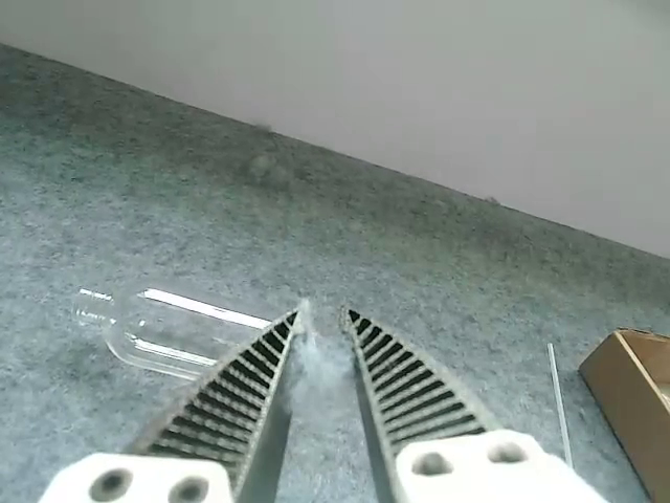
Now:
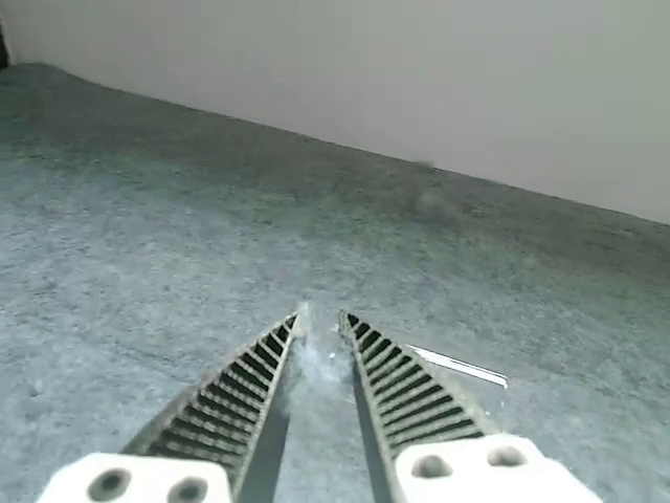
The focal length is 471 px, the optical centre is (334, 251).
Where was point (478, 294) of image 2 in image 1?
[304, 258]
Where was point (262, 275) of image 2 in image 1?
[66, 238]
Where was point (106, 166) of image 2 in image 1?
out of view
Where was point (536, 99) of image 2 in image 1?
[366, 71]
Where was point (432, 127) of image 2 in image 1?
[270, 89]
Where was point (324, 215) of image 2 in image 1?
[146, 174]
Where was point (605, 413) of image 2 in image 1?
hidden
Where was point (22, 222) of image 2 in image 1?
out of view
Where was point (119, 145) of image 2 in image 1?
out of view
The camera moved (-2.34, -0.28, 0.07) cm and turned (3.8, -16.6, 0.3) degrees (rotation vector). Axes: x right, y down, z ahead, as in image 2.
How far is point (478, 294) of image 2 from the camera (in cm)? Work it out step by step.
Same point in image 1: (304, 258)
Lens distortion: small
With the camera's turn undone = (304, 258) rotated by (-3.8, 16.6, -0.3) degrees = (443, 290)
Parallax in x = 443 - 478 = -35 px
Pixels from centre = 443 - 334 = 109 px
Depth = (focal length * move right - pixels from centre * move ahead) / parallax = (471 * (-2.34) - 109 * 0.07) / (-35) = (-1102.14 - 7.63) / (-35) = -1109.77 / (-35) = 31.7 cm
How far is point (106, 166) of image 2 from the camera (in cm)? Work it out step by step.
Same point in image 1: out of view, so can't triangulate
Estimated depth: about 38.5 cm
